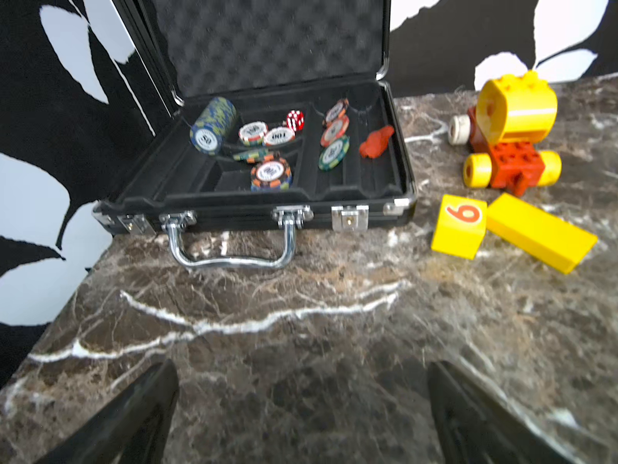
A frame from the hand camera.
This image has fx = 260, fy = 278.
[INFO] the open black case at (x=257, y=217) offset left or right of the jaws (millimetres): 36 left
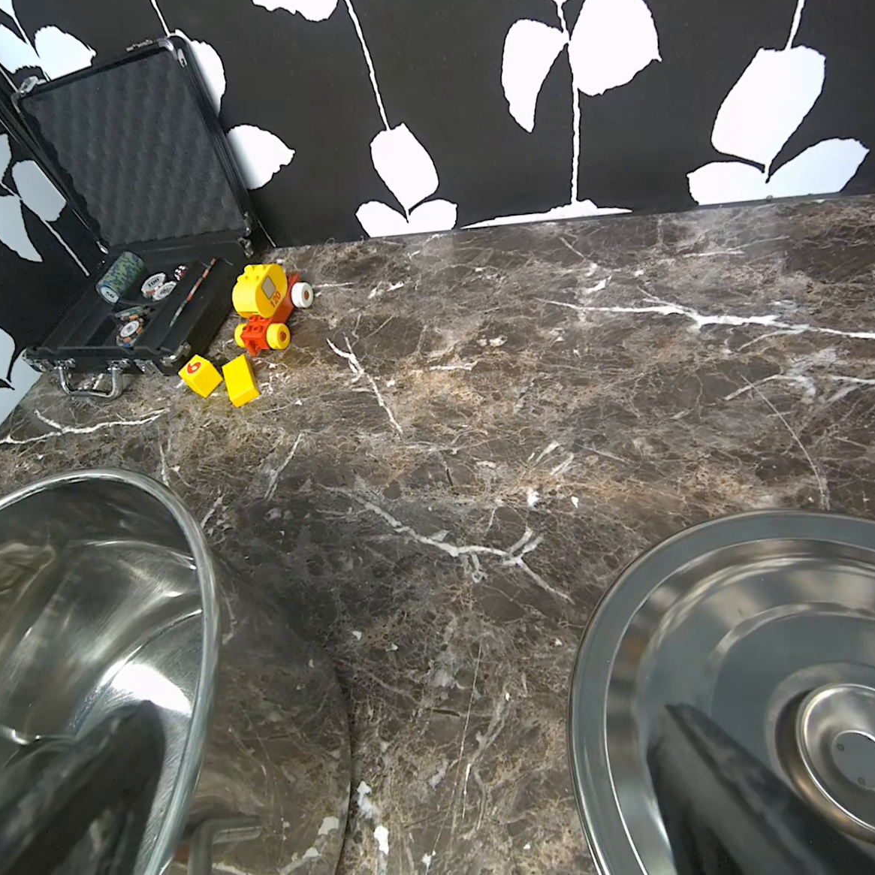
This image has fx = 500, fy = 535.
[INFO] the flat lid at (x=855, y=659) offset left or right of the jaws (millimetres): 232 right
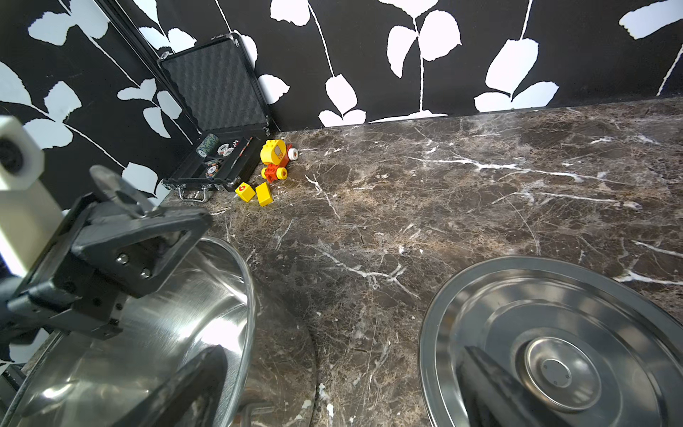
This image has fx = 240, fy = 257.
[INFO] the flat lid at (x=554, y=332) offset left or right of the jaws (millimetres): 230 right
